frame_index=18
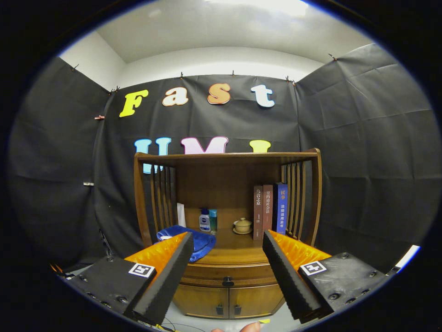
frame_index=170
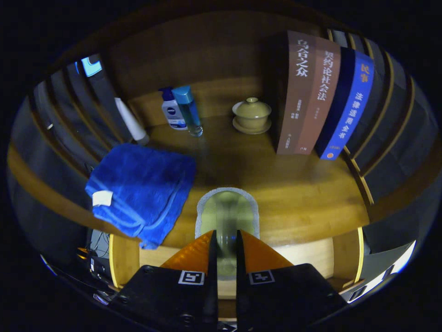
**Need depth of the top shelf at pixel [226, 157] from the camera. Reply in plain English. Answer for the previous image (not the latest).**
The range from the camera to the top shelf at pixel [226, 157] is 15.6 inches.

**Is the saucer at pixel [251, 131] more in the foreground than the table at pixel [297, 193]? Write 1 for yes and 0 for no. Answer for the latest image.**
0

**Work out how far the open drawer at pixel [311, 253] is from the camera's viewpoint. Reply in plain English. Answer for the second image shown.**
The z-distance from the camera to the open drawer at pixel [311, 253] is 9.3 inches.

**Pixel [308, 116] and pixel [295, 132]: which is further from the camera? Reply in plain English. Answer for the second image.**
Seen from the camera, of pixel [308, 116] and pixel [295, 132] the further one is pixel [295, 132].

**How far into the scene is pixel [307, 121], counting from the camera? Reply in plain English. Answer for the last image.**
Pixel [307, 121] has a depth from the camera of 7.8 inches.

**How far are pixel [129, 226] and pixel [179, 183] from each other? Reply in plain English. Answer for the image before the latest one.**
The straight-line distance between pixel [129, 226] and pixel [179, 183] is 32.4 inches.

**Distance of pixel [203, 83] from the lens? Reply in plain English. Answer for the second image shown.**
The image puts pixel [203, 83] at a depth of 11.7 inches.

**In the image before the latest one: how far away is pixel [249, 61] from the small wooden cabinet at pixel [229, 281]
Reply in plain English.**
A string stretched from the small wooden cabinet at pixel [229, 281] to pixel [249, 61] would measure 77.6 inches.

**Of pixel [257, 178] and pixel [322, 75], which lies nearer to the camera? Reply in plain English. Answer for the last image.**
Of the two, pixel [257, 178] and pixel [322, 75], the one nearest the camera is pixel [322, 75].

